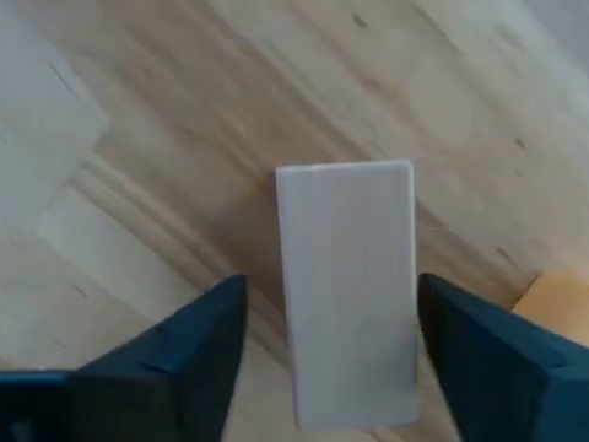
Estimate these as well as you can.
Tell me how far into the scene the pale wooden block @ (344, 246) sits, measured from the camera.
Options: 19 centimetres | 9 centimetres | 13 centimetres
9 centimetres
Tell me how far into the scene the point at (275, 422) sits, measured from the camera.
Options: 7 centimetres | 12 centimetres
12 centimetres
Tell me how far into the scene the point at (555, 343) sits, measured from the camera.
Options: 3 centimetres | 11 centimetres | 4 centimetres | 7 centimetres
7 centimetres
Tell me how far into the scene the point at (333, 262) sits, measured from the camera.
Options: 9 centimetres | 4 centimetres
9 centimetres
